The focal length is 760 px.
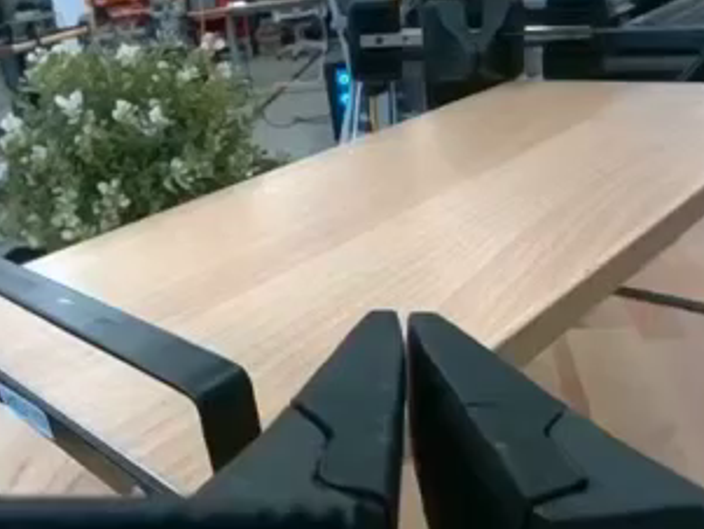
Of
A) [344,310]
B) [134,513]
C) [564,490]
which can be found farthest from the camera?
[344,310]

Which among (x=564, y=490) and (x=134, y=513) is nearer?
(x=134, y=513)

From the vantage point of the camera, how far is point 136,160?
1.405ft

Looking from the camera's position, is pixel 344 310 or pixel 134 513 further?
pixel 344 310

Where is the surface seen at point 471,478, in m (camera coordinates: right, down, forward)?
(0.012, 0.021, 0.076)

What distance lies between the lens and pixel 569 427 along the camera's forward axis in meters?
0.072

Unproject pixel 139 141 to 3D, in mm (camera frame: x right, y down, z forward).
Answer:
(-121, -70, 424)

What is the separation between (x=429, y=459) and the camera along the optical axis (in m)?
0.092

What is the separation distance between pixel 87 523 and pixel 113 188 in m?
0.414

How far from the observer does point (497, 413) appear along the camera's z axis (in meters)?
0.075

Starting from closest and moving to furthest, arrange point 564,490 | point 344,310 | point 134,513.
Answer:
point 134,513 < point 564,490 < point 344,310

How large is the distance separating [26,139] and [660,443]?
0.400 m

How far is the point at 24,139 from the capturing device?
0.453m

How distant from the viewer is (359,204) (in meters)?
0.331

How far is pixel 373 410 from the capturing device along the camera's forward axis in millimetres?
75

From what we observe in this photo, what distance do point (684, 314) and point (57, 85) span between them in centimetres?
42.9

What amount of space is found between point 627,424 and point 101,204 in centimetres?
31.8

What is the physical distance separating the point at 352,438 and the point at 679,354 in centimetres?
45.6

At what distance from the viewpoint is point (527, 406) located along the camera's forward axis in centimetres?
7.6

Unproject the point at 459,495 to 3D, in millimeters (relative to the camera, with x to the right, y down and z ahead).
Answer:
(11, 24, 80)

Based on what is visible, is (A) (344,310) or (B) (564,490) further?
(A) (344,310)

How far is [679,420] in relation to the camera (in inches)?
16.57
